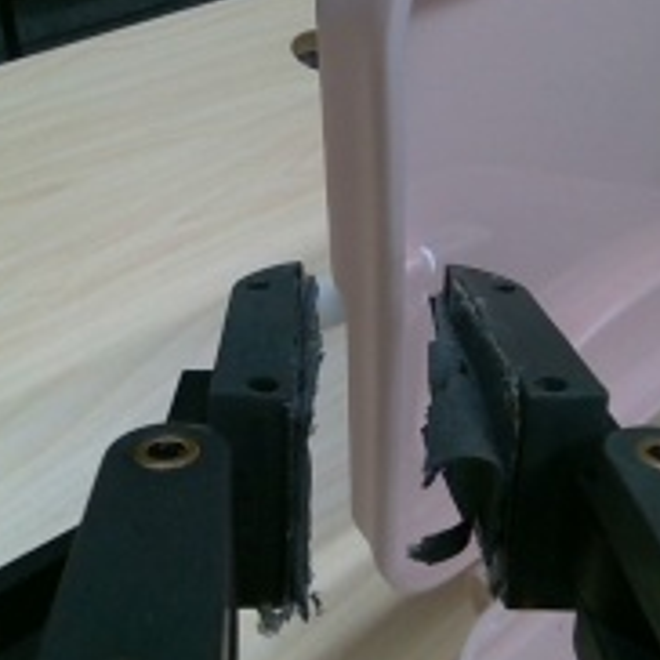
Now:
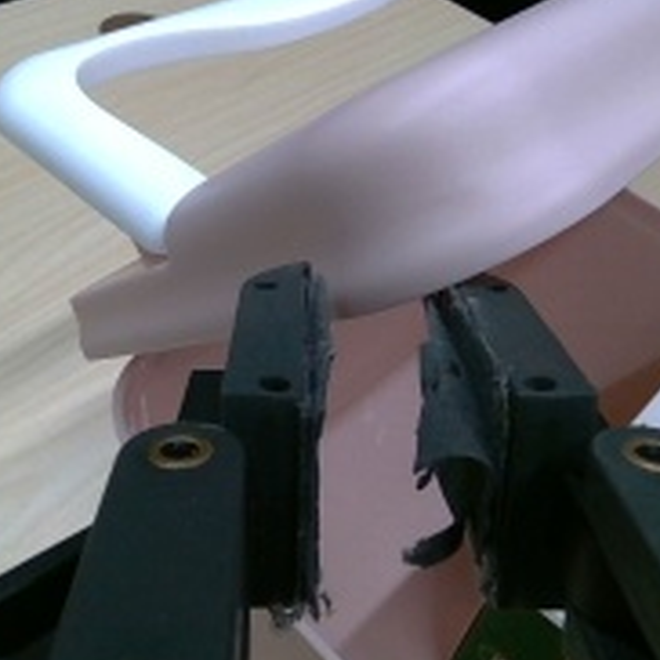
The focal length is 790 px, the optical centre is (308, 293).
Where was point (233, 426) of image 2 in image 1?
on the gripper
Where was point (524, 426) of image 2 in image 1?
on the gripper
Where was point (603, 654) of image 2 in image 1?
on the gripper
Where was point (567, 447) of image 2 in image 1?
on the gripper
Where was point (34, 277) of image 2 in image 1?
hidden
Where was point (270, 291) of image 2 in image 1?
on the gripper
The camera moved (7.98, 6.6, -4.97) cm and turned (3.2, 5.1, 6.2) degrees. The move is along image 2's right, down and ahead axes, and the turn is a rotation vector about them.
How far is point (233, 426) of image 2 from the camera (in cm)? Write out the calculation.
In image 1: it moves with the camera, so can't triangulate
Estimated depth ≈ 7.8 cm
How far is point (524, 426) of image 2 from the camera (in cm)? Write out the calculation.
In image 1: it moves with the camera, so can't triangulate
Estimated depth ≈ 7.5 cm
